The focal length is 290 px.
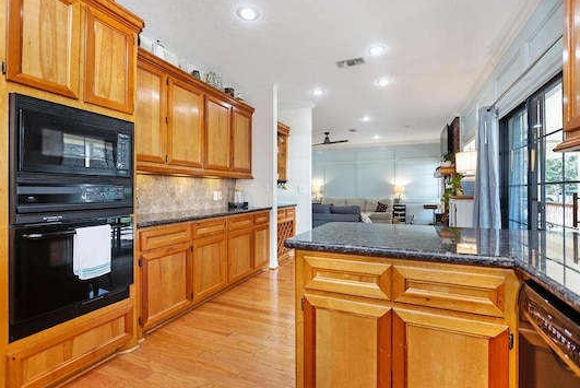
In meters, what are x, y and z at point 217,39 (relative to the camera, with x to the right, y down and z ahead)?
(-0.68, -1.46, 2.76)

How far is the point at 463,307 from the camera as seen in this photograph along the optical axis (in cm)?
111

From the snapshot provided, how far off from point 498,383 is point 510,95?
2675 mm

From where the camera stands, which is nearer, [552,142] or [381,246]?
[381,246]

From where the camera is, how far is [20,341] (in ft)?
5.02

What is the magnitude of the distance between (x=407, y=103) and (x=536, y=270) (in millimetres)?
4575

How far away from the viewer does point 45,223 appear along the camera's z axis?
1586 mm

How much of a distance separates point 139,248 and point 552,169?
319 centimetres

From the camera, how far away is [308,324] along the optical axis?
137 cm

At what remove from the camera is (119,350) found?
2114 millimetres

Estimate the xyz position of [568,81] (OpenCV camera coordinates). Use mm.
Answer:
(1159, -468, 1160)

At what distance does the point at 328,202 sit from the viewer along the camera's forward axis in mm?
9512

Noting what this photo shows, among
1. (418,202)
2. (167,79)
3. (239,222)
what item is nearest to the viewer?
(167,79)

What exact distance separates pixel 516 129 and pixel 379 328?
285 centimetres

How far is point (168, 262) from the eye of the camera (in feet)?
8.16

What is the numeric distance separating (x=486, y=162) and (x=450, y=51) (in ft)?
4.10

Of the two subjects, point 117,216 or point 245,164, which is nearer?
point 117,216

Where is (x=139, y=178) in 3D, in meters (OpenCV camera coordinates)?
(-1.44, -0.15, 2.86)

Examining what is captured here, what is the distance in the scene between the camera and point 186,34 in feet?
8.75

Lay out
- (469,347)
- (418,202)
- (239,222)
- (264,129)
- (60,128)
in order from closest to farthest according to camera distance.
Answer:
(469,347) < (60,128) < (239,222) < (264,129) < (418,202)

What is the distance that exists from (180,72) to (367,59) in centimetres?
196

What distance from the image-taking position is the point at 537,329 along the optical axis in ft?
3.00

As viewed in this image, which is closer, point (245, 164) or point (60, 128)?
point (60, 128)
